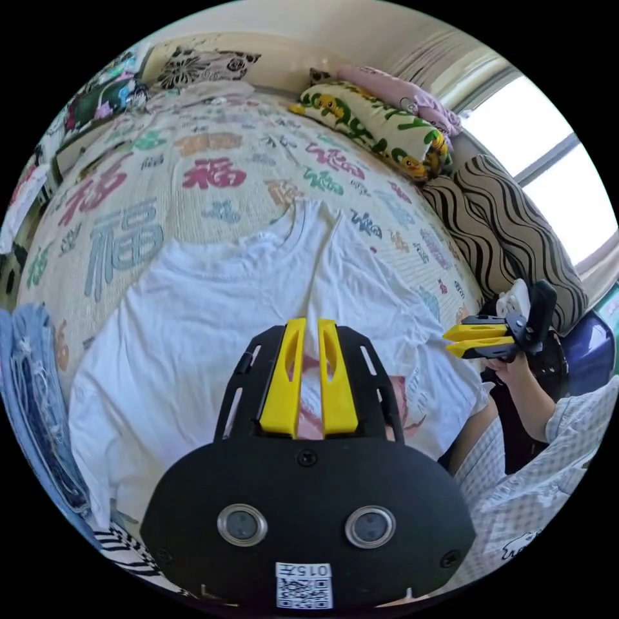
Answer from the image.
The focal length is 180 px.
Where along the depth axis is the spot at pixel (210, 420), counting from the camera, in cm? 13
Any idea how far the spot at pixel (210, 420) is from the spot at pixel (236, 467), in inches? 5
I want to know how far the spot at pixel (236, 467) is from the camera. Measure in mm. 41
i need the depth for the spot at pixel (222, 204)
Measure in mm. 206
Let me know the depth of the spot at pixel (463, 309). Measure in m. 0.41
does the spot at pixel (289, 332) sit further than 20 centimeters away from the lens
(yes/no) no
